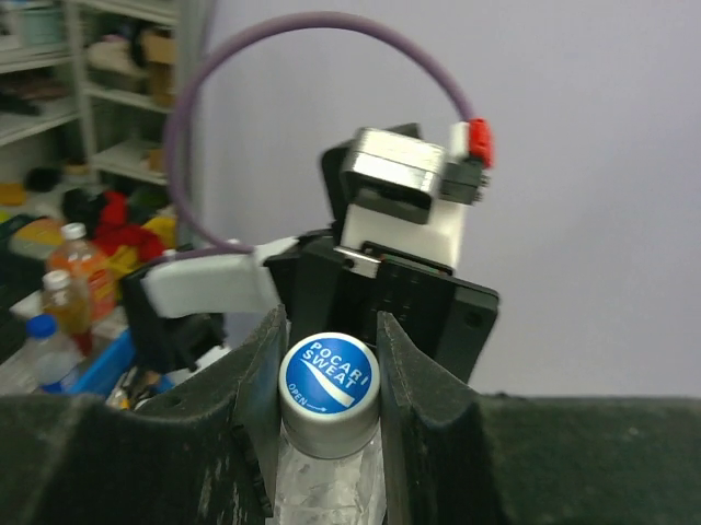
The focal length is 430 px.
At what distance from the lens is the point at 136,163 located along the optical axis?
230.2 centimetres

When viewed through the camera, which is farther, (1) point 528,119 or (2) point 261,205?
(2) point 261,205

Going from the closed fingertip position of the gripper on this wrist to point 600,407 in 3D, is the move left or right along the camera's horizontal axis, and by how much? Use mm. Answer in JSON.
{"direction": "right", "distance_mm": 25}

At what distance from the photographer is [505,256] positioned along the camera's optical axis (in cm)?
64.1

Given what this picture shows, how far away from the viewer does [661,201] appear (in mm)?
561

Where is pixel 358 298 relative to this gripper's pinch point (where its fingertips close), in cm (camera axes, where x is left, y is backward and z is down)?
(-0.8, -7.2, -0.3)

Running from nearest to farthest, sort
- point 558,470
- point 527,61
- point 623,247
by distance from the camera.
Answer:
1. point 558,470
2. point 527,61
3. point 623,247

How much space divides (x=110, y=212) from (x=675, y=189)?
6.951 feet

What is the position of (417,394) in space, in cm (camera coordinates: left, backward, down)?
(-1.2, -7.7, 2.3)

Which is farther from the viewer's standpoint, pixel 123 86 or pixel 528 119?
pixel 123 86

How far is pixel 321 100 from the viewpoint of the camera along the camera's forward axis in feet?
1.88

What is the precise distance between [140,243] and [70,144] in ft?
3.26

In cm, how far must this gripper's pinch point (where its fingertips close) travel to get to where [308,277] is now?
6.2

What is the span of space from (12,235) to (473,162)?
94.20 inches

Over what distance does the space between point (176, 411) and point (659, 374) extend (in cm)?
84.6

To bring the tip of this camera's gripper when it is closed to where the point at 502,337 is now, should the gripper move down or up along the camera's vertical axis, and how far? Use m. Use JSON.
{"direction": "down", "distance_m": 0.101}

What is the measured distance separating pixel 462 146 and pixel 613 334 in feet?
2.07

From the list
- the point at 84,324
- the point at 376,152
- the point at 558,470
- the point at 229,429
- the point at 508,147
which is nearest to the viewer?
the point at 558,470

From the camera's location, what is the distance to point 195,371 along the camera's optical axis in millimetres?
482

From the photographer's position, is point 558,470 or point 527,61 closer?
point 558,470

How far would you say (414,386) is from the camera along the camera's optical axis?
0.08 meters

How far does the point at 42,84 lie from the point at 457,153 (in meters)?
2.77

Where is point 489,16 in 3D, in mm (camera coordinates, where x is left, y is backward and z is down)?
(-156, -492, -288)

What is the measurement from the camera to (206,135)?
2.048 ft

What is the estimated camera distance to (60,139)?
249.3cm

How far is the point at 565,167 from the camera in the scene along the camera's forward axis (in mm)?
560

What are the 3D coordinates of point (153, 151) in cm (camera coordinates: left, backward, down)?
(105.0, -223.8, -60.0)
